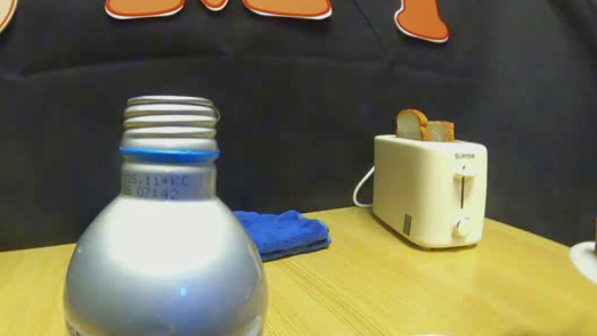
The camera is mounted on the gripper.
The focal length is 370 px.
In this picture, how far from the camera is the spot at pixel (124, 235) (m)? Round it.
Roughly 0.08 metres.

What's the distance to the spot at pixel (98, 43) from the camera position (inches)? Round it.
Around 18 inches.

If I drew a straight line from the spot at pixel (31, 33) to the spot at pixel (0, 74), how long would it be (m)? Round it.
Looks like 0.09 metres.

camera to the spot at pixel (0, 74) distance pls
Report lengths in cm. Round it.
Depth: 39 centimetres.

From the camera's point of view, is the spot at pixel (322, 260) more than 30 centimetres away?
yes

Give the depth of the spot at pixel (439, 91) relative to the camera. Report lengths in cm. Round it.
73 centimetres.

